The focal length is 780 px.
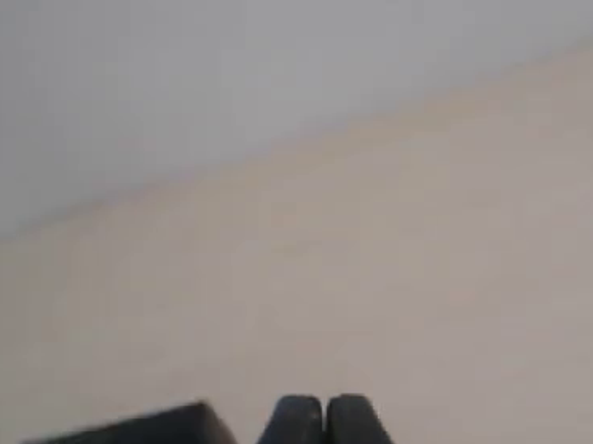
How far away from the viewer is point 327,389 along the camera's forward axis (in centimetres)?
42.7

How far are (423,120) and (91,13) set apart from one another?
253 millimetres

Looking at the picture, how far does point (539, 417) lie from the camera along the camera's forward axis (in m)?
0.371

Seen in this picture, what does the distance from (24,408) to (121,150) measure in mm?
228

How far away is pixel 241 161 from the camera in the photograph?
0.641 metres

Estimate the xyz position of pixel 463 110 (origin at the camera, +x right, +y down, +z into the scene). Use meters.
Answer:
(0.126, -0.084, 0.591)

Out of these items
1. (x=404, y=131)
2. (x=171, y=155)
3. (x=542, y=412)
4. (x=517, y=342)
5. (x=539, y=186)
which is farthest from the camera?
(x=171, y=155)

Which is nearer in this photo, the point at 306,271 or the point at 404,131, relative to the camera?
the point at 306,271

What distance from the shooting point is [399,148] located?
580mm

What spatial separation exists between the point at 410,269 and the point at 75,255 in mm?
278

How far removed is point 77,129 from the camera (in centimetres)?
62.7

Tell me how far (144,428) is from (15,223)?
38.1cm

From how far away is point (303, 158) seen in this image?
2.014 ft

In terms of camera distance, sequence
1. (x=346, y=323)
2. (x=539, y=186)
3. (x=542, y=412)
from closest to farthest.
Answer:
(x=542, y=412) → (x=346, y=323) → (x=539, y=186)

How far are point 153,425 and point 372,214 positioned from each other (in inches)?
9.17

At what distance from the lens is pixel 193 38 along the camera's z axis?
1.916ft

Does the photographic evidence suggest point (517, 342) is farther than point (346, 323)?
No

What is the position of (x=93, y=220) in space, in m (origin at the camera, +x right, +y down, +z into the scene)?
(-0.166, -0.001, 0.648)

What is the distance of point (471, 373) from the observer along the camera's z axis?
40.4cm

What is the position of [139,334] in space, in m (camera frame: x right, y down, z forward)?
(-0.103, 0.074, 0.516)

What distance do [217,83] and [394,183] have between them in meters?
0.163

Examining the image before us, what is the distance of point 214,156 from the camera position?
65.2 centimetres

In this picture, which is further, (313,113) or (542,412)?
(313,113)
